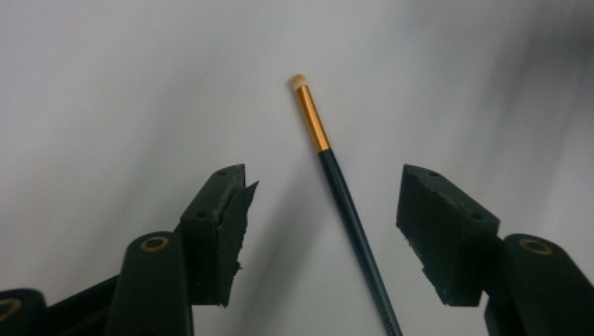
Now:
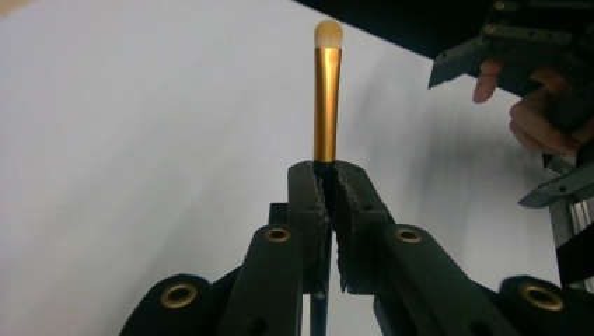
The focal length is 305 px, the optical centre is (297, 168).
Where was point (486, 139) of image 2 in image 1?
out of view
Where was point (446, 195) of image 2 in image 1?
[540, 101]
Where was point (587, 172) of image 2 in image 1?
moved
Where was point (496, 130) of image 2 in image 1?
out of view
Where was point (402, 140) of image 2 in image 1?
[491, 18]
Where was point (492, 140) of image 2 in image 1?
out of view
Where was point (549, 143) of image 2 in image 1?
moved
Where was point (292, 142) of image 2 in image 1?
[331, 15]
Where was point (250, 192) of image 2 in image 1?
[270, 85]
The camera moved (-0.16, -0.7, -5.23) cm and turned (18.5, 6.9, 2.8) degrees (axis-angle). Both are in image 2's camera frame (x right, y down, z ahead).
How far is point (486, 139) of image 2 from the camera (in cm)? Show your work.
Same point in image 1: out of view, so can't triangulate
Depth ≈ 30.7 cm
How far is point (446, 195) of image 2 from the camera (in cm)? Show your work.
Same point in image 1: (540, 101)
Lens distortion: small
Corrected for the turn = (540, 101) rotated by (-18.5, -6.9, -2.8) degrees = (480, 192)
Shift in x = 480 − 446 = 34 px
Pixels from centre = 480 − 297 = 183 px
Depth = (focal length × move right − pixels from centre × move ahead) ÷ shift = (305 × (-0.16) − 183 × (-5.23)) ÷ 34 = (-48.8 − (-957.09)) ÷ 34 = 908.29 ÷ 34 = 26.7 cm
